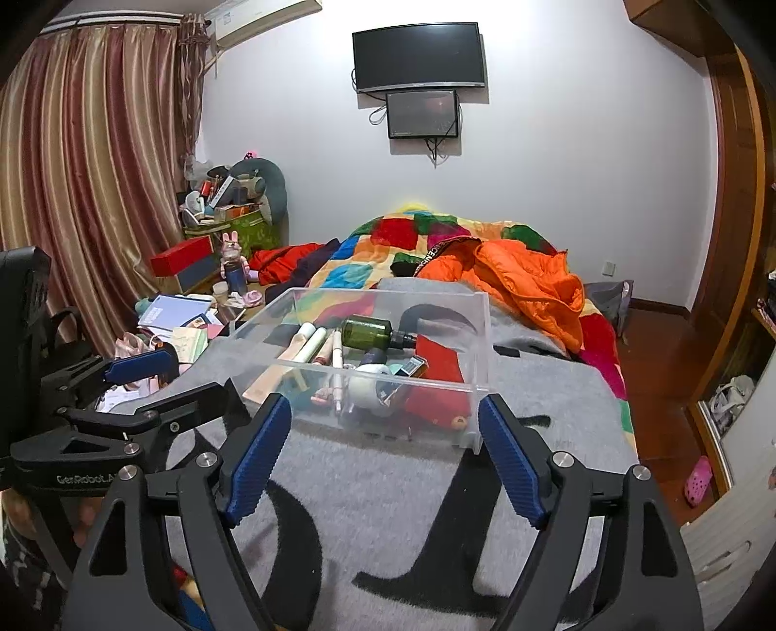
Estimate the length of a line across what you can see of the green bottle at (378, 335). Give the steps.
Actual size: about 8.8 cm
Opposite edges: (341, 329), (415, 342)
Size in pixels = sqrt((415 - 341)^2 + (342 - 329)^2) = 75 px
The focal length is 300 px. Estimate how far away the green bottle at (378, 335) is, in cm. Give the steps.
Distance from the camera = focal length * actual size / size in pixels = 300 * 8.8 / 75 = 35.2 cm
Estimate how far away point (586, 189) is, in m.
1.35
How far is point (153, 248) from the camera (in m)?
1.51
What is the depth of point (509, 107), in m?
1.25
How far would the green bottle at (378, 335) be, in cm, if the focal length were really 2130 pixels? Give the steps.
Distance from the camera = focal length * actual size / size in pixels = 2130 * 8.8 / 75 = 249.9 cm
